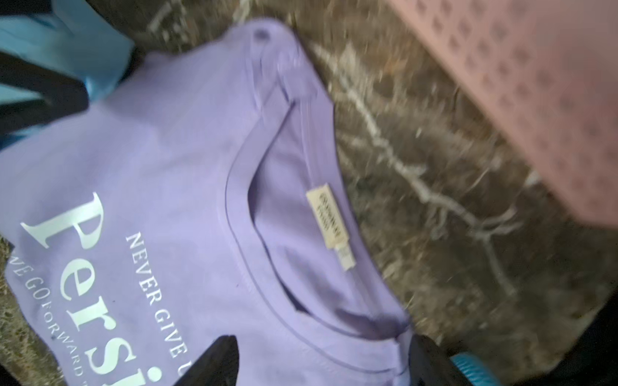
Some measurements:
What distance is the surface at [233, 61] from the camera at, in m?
0.183 m.
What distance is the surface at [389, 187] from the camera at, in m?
0.178 m.
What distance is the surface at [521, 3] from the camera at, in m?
0.097 m.
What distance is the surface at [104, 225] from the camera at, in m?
0.207 m.
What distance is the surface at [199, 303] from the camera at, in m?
0.198 m.
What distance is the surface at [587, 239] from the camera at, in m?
0.154 m.
